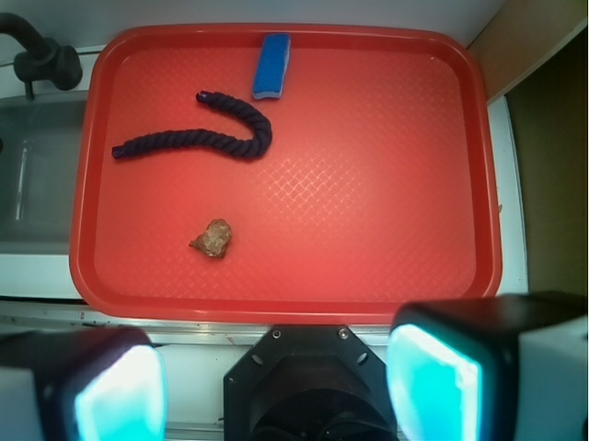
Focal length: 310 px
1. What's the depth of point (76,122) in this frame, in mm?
~303 millimeters
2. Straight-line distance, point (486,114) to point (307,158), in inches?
~7.2 inches
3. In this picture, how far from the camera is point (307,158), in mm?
~289 millimeters
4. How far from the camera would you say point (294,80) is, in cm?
~29.7 centimeters
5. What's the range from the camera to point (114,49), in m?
~0.291 meters
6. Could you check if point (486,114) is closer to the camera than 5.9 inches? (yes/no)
No
